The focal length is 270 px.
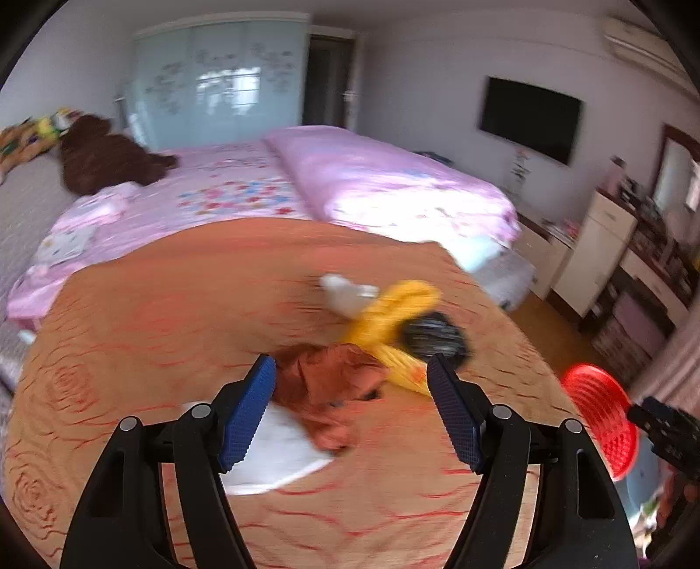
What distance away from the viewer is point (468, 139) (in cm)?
202.9

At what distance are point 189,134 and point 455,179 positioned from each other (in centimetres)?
326.9

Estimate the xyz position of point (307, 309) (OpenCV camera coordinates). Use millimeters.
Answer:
(-42, 18, 270)

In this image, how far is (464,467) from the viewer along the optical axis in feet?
0.516

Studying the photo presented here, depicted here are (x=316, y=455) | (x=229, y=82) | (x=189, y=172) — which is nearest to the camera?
(x=316, y=455)

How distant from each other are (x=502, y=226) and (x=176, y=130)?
357.1cm

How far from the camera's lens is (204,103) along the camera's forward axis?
2357mm

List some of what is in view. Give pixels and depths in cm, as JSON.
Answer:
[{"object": "crumpled rust-orange wrapper", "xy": [326, 385], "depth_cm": 15.3}, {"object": "white tissue", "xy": [280, 460], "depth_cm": 14.4}, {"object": "orange rose-patterned bedspread", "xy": [153, 315], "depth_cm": 22.6}, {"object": "crinkled black plastic bag", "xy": [433, 335], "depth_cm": 20.6}, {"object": "yellow fringed rag", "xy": [394, 320], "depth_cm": 18.0}]

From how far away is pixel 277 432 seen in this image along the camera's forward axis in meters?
0.158

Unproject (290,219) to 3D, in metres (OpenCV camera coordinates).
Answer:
(-0.103, -0.125, 0.452)

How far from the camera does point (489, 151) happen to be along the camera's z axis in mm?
1872

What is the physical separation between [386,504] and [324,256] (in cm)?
29.1

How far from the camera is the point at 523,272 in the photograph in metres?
1.026

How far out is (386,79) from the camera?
275.9cm

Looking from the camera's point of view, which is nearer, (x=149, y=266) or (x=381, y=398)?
(x=381, y=398)

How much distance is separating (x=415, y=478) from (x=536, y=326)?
1412mm

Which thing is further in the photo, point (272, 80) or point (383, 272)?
point (272, 80)

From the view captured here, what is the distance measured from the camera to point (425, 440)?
175 mm
